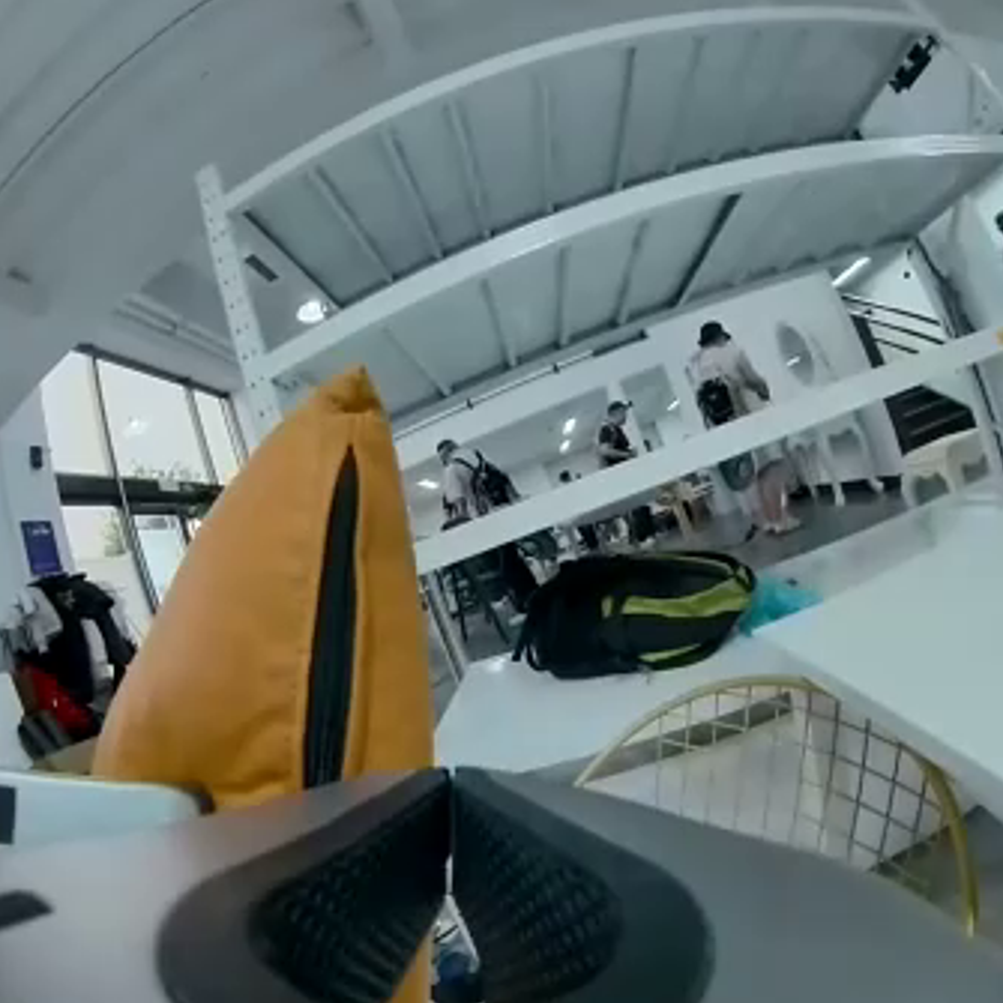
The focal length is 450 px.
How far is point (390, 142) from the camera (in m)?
0.716
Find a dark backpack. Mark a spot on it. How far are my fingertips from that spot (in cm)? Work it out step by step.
Where the fingertips would meet: pixel (435, 764), depth ≈ 10.7 cm
Dark backpack: pixel (606, 615), depth ≈ 79.9 cm
Ahead = object depth - fingertip depth = 79.9 - 10.7 = 69.2 cm
Right of the fingertips ≈ 26.7 cm
Down from the fingertips ≈ 6.2 cm
Straight-line distance = √(ahead² + right² + down²) = √(69.2² + 26.7² + 6.2²) = 74.4 cm
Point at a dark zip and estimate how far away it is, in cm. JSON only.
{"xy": [333, 633], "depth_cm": 15.1}
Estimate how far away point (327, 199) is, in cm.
80.9
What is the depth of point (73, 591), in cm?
276.5
